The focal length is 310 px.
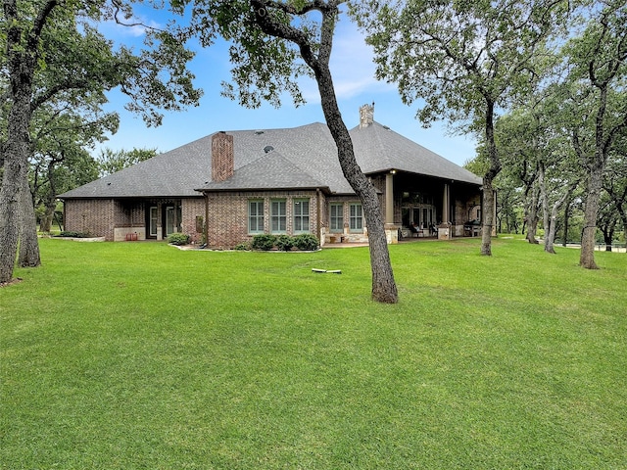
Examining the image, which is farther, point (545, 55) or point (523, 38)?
point (545, 55)

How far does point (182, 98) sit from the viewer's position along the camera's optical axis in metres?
10.3

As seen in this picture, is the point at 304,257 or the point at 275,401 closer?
the point at 275,401

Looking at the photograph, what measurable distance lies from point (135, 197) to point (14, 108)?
13.8 metres

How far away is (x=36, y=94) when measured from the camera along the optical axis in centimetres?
1474

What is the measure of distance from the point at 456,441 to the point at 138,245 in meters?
18.5

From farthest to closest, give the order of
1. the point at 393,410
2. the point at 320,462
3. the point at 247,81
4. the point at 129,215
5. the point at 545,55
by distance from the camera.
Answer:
the point at 129,215
the point at 545,55
the point at 247,81
the point at 393,410
the point at 320,462

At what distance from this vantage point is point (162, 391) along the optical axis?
3.13 meters

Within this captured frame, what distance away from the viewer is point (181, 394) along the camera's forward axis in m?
3.08

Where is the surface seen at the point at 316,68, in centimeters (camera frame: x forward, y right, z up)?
(610, 7, 324)

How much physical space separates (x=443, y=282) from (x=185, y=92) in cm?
974

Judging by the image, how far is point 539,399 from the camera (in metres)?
3.13

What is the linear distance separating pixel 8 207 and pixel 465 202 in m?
26.5

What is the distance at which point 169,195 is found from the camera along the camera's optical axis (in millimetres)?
19969

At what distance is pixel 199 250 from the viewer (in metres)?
15.2

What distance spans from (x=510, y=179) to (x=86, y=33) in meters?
30.4

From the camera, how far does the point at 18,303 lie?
19.2ft

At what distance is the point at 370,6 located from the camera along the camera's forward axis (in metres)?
8.81

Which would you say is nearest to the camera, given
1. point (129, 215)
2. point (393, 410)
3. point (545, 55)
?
point (393, 410)

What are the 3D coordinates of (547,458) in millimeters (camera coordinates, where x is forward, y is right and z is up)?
(2379, 1766, -1692)

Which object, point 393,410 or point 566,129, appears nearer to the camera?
point 393,410

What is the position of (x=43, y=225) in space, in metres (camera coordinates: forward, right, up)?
(28.34, -24.31, 0.84)

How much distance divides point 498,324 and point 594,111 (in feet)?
40.6
